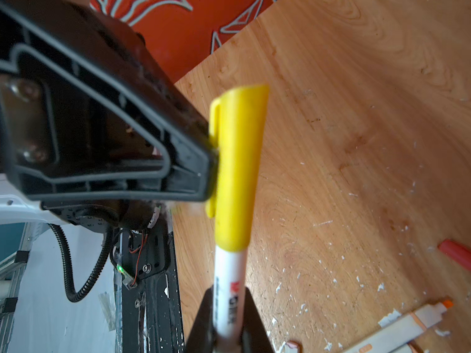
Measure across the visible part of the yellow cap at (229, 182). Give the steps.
True size ≈ 4.0 cm
Edge pixels: (223, 248), (240, 87)
Size in pixels = sqrt((240 - 223)^2 + (248 - 87)^2) = 162 px
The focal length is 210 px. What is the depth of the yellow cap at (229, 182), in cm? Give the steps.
Distance = focal length * true size / size in pixels = 210 * 4.0 / 162 = 5.2 cm
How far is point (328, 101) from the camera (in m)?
0.277
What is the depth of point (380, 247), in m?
0.201
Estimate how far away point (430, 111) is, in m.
0.217
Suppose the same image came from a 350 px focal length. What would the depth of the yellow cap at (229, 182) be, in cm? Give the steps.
Distance = focal length * true size / size in pixels = 350 * 4.0 / 162 = 8.6 cm
